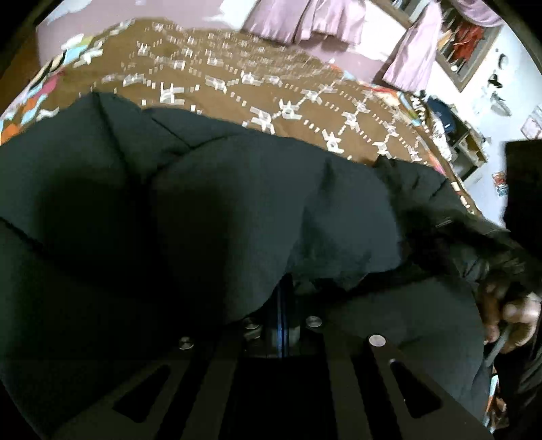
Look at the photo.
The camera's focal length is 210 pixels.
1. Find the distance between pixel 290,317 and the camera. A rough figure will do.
8 centimetres from the camera.
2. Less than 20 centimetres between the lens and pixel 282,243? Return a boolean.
true
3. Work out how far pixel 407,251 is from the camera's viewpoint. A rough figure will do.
Close to 15 centimetres.
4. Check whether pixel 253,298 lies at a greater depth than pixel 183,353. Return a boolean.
true
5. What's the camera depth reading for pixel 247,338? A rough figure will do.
7 centimetres or so.
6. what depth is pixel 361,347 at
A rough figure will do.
Pixel 361,347 sits about 6 centimetres away.
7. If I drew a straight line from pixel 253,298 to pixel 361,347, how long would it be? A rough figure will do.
Estimated: 5 centimetres.
